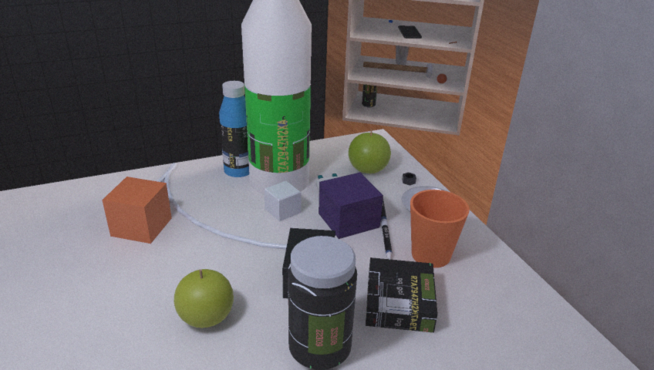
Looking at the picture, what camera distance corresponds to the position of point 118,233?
682 mm

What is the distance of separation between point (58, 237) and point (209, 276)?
256mm

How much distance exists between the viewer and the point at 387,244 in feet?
2.224

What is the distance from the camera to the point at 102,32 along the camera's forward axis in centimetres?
98.8

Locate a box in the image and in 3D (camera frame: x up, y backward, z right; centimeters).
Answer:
[401, 295], at (-11.7, -57.4, 7.9)

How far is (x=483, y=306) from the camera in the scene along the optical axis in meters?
0.604

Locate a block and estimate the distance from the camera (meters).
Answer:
[282, 200], 0.709 meters

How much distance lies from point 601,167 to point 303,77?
0.541 meters

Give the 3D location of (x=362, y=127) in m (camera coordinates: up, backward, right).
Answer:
(0.251, -2.375, 0.157)

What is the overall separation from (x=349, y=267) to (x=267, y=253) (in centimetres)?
22.0

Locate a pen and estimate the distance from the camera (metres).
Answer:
(385, 233), 0.697 metres

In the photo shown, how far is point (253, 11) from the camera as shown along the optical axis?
65.8 centimetres

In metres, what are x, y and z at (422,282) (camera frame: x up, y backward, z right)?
(-0.106, -0.592, 0.104)

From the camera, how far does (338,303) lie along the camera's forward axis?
476 millimetres

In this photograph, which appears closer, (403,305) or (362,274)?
(403,305)

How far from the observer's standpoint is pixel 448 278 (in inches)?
25.23

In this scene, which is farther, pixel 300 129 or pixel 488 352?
pixel 300 129

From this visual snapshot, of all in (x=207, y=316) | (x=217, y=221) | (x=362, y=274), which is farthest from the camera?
(x=217, y=221)

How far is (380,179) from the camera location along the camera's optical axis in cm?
82.3

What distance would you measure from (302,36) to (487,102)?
2.148 meters
